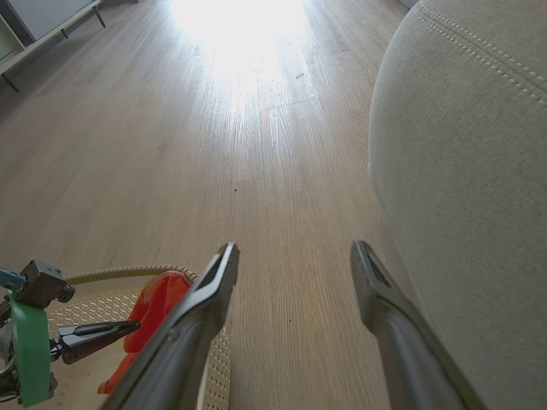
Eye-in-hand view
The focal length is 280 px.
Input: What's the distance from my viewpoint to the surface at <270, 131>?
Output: The distance from the camera to the surface at <270, 131> comes out to 77.9 centimeters.
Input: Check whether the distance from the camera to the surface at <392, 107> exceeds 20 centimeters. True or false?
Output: True.
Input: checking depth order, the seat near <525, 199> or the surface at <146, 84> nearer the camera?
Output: Between the seat near <525, 199> and the surface at <146, 84>, the one more in the foreground is the seat near <525, 199>.
